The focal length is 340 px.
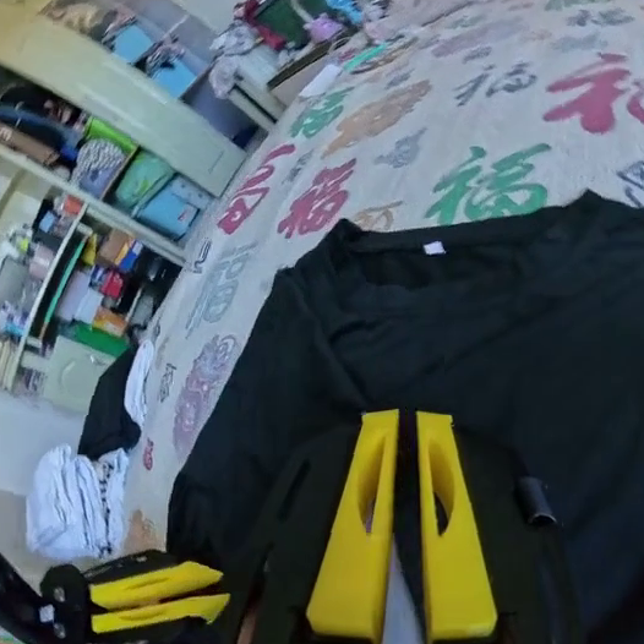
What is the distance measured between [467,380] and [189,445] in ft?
1.119

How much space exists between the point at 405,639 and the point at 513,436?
0.428 feet

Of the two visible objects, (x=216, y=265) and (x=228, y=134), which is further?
(x=228, y=134)

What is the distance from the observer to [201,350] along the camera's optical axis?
46.9cm

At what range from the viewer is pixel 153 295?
2393 mm

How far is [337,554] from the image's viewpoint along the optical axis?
0.202ft

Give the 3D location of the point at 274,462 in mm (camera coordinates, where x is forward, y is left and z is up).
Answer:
(254, 40, -106)

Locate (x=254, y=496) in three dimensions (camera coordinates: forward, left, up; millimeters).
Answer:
(254, 61, -135)

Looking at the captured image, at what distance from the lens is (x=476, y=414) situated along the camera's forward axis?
0.541 feet

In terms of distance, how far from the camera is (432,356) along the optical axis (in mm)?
202

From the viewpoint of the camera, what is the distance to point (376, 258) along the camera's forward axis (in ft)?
0.942

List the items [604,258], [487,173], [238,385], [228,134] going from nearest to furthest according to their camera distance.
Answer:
1. [604,258]
2. [487,173]
3. [238,385]
4. [228,134]

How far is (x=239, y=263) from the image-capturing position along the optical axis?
51.8cm

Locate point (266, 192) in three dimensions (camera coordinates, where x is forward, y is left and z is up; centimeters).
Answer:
(59.9, 10.1, 22.4)

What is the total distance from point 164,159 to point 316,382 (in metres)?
2.290

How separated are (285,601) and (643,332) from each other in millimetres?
189

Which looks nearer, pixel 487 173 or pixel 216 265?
pixel 487 173

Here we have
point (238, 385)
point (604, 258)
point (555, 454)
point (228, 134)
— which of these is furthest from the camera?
point (228, 134)

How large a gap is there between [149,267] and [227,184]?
73.9 cm

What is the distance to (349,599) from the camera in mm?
51

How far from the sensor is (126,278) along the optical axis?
7.203 feet

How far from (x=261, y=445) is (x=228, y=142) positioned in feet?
8.131

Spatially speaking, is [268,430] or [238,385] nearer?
[268,430]
